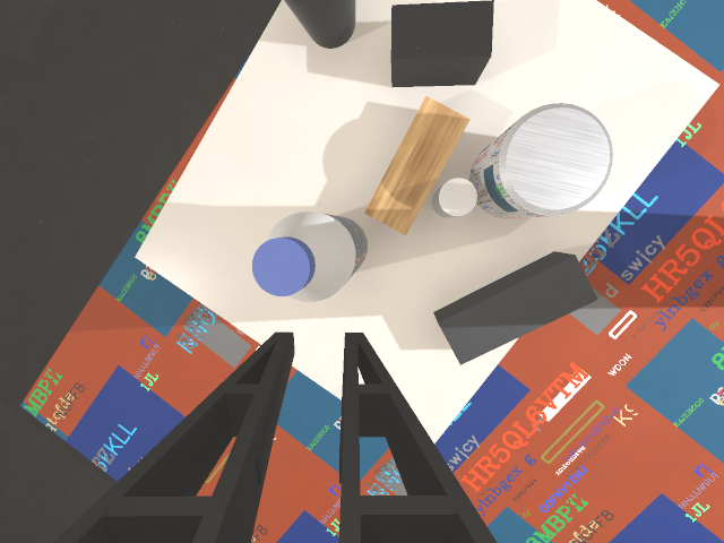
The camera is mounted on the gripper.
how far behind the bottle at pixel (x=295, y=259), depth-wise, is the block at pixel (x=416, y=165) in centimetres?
13 centimeters.
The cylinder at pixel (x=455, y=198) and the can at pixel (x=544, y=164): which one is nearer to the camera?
The can.
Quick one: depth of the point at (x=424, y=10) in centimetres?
29 centimeters.
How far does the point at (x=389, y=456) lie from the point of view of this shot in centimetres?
40 centimeters.
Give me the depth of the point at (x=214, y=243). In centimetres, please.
39 centimeters.
